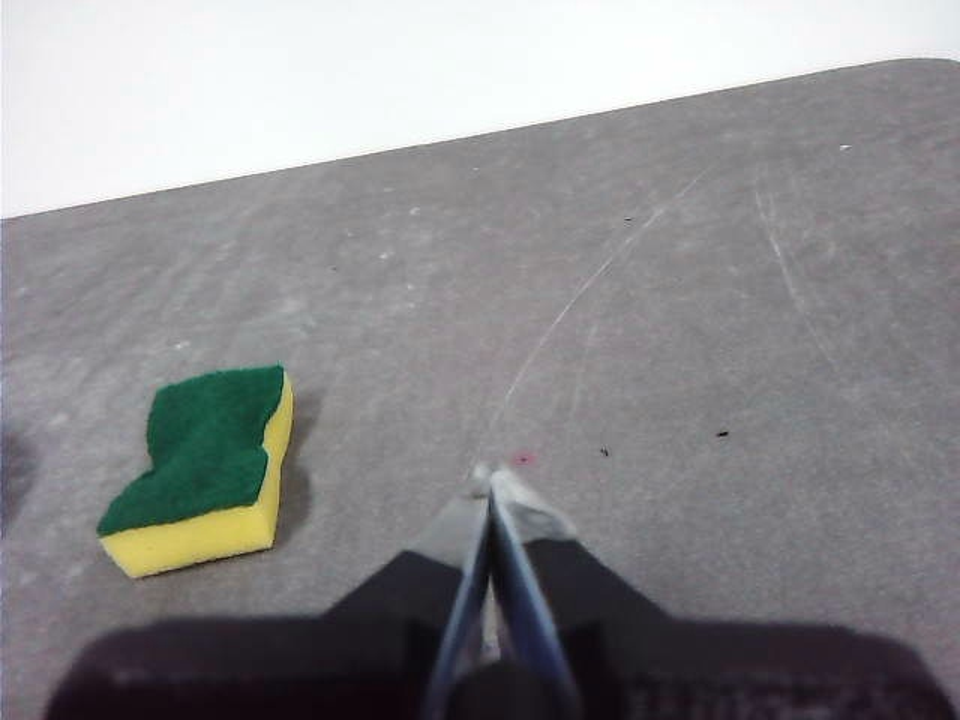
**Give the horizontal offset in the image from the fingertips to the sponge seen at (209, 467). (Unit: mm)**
120 to the left

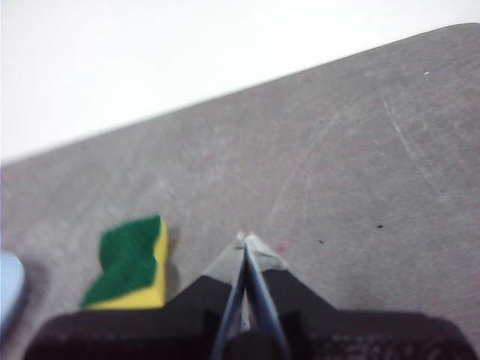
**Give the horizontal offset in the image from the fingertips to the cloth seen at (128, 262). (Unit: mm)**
107 to the left

